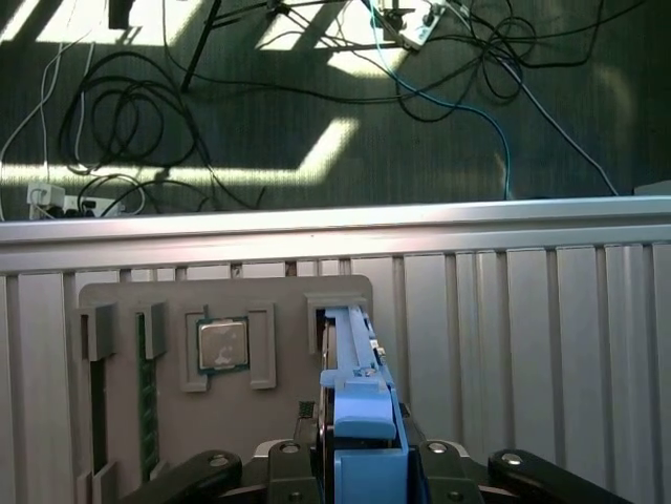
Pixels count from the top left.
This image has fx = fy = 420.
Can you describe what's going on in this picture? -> A gripper with a blue part is over a grey fixture holding a square chip on a ribbed metal table, with loose cables on the dark floor beyond.
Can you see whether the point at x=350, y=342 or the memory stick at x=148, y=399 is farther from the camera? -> The memory stick sits farther back.
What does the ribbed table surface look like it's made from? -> Metal, probably aluminium.
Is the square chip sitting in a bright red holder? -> No, the holder is grey.
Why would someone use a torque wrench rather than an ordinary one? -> A torque wrench lets you tighten a fastener to a set torque, so it is neither too loose nor too tight.
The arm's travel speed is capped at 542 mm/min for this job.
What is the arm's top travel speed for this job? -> The arm's travel speed is capped at 542 mm/min.
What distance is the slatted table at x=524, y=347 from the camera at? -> The depth is 31.6 centimetres.
